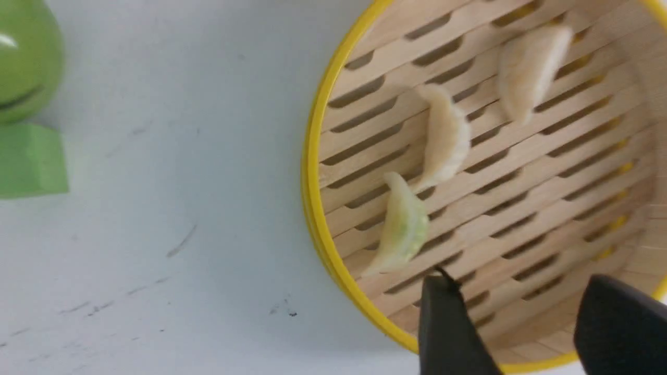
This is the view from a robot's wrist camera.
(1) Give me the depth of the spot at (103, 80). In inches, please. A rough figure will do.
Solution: 10
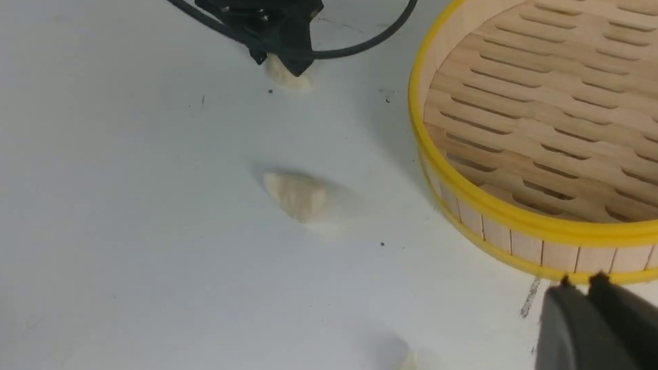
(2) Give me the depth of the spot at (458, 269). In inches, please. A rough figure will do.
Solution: 16
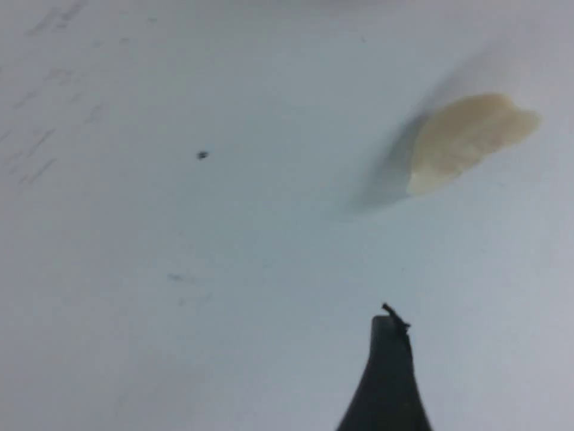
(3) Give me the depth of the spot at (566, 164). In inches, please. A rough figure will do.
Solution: 9
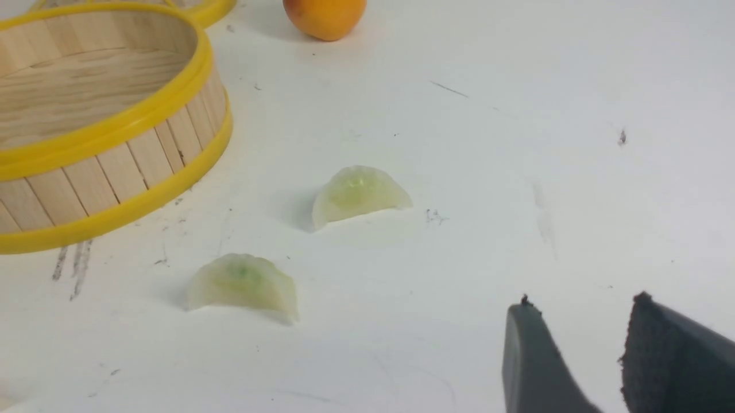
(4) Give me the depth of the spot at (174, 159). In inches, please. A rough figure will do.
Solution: 13
